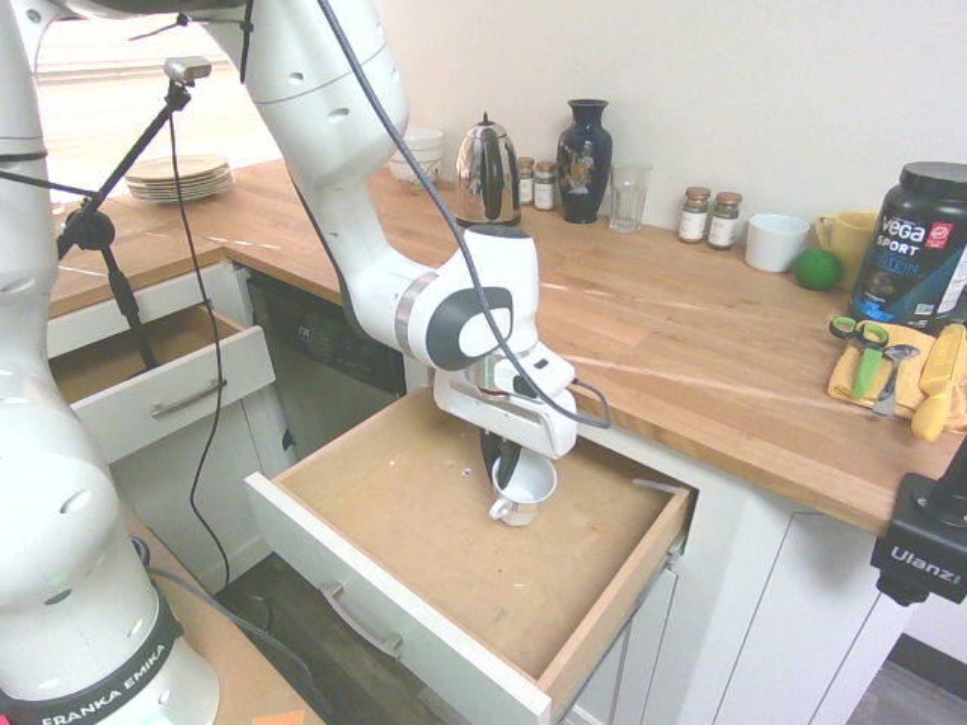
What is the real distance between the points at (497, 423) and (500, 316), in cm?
18.0
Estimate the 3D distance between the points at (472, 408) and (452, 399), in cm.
3.3
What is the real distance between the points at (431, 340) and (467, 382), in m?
0.180
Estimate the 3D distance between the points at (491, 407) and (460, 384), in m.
0.054
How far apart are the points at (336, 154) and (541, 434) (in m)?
0.386
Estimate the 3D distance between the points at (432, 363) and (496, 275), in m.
0.110
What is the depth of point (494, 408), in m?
0.717
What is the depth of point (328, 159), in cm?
43.5
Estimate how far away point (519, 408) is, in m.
0.693
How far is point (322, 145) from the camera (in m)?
0.425
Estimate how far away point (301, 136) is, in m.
0.423
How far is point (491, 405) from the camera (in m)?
0.718
